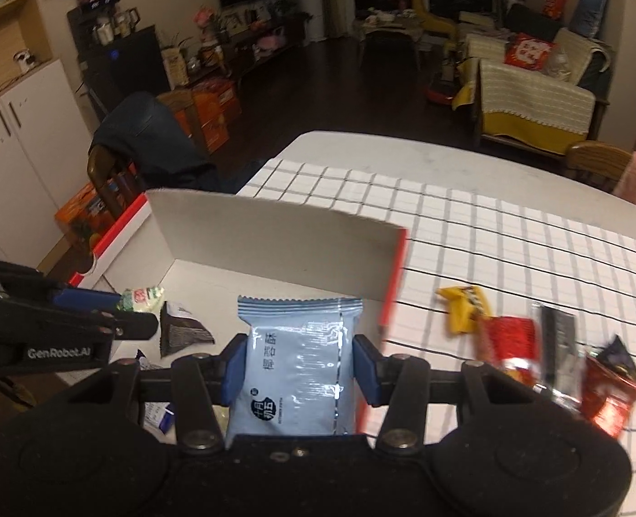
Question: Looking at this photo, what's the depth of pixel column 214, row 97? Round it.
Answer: 187 centimeters

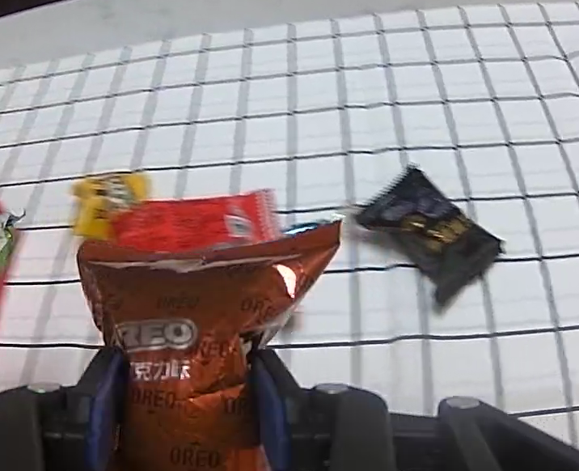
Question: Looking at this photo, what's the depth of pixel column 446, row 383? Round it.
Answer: 29 centimeters

